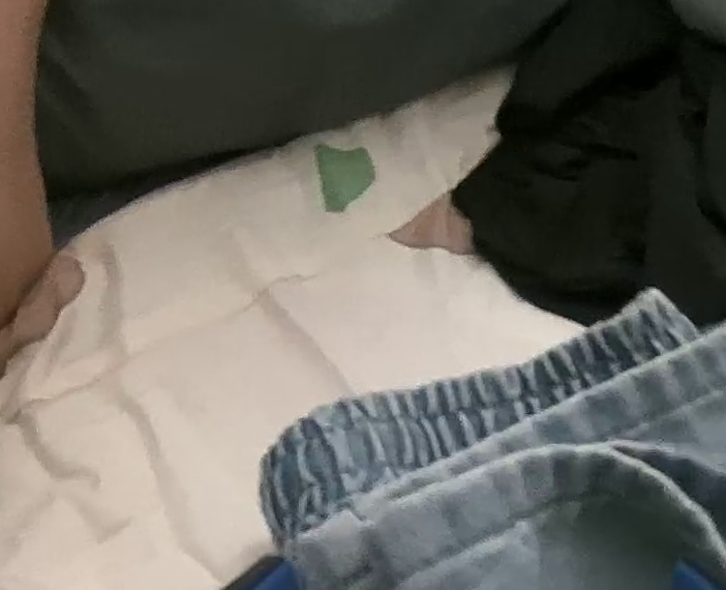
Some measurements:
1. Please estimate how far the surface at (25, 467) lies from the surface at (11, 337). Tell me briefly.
~2.7 in
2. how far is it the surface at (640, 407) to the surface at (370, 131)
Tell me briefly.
Close to 11.8 in.
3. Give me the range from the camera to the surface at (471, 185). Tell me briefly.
Roughly 18.1 in.
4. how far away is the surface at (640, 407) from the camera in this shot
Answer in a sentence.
Its depth is about 9.2 in.
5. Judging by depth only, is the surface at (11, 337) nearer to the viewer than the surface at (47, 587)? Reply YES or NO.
NO
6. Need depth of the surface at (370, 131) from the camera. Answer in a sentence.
The camera is 19.0 in from the surface at (370, 131).
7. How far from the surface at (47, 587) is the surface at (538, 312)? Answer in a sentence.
My estimate is 11.3 in.
